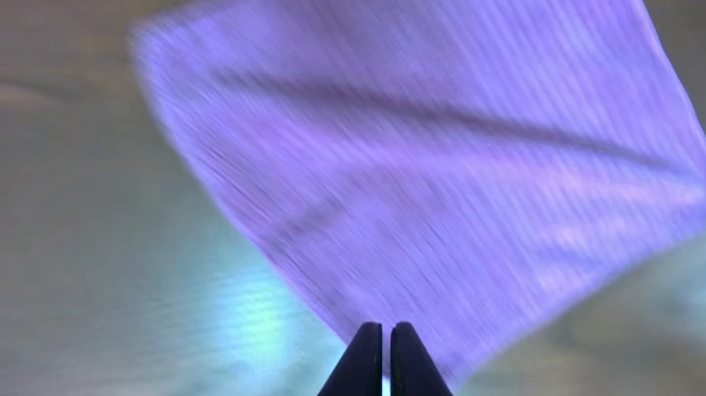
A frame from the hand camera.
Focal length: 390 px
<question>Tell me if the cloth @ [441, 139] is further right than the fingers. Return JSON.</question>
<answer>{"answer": true}</answer>
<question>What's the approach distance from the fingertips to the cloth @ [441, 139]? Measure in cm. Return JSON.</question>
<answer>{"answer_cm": 17.0}</answer>
